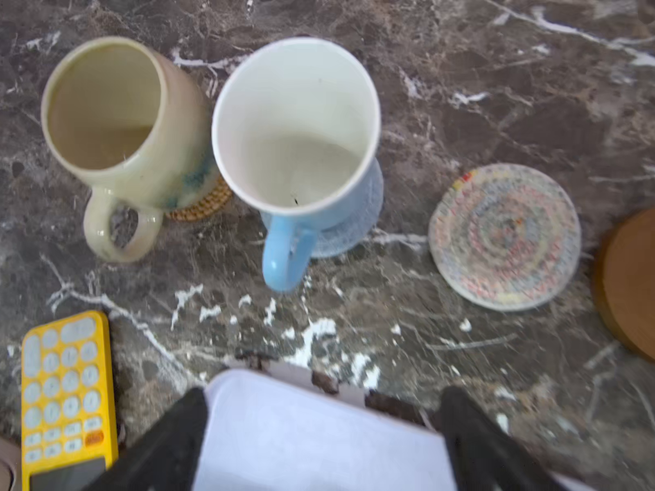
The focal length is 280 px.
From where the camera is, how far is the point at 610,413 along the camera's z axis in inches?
7.82

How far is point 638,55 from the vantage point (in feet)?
0.73

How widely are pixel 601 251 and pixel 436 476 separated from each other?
196 millimetres

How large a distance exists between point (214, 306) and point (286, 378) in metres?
0.09

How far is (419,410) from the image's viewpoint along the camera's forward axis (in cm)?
21.3

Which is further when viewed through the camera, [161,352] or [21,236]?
[21,236]

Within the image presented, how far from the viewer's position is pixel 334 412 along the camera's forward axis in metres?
0.22

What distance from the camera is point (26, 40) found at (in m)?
0.30

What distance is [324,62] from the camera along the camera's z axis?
143 mm

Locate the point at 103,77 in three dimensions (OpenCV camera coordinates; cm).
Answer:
(-15.3, -10.8, 18.5)

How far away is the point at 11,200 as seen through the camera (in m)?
0.28

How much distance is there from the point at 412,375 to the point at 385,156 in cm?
16.8

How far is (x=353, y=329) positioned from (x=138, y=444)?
17.3 centimetres

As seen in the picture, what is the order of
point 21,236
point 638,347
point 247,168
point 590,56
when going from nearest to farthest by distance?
point 247,168
point 638,347
point 590,56
point 21,236

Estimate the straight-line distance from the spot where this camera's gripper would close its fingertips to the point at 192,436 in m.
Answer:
0.04

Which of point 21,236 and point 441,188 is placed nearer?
point 441,188

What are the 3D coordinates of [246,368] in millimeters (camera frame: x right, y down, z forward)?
(-69, 97, 232)

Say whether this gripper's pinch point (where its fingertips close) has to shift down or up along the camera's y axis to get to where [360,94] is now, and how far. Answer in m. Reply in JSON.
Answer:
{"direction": "up", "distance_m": 0.121}

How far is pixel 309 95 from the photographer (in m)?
0.16

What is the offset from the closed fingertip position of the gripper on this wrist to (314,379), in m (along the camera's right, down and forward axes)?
(-0.007, 0.051, 0.130)

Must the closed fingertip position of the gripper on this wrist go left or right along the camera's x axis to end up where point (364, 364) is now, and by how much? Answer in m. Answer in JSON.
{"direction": "right", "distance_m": 0.033}

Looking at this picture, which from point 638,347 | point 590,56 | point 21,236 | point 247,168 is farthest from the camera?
point 21,236

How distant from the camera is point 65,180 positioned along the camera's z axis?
0.903 ft

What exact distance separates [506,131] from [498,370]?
17.7 centimetres

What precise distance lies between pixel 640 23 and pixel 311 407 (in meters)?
0.39

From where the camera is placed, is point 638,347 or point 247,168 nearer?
point 247,168

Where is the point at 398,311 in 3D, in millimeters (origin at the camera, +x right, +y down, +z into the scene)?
(57, 50, 222)
